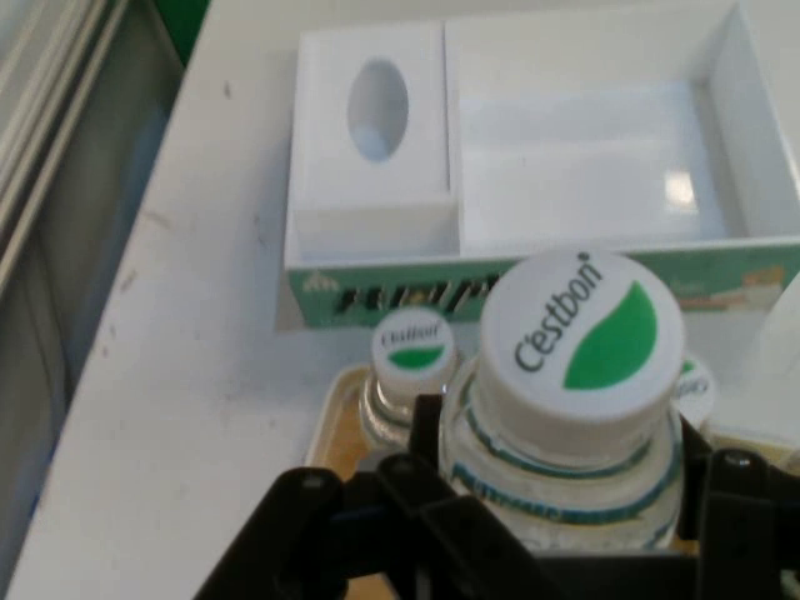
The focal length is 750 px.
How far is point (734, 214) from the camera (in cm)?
51.7
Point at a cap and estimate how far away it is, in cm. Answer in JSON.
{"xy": [415, 356], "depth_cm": 28.4}
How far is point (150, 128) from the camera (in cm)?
102.9
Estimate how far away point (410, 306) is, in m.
0.481
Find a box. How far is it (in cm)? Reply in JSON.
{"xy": [668, 86], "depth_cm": 57.5}
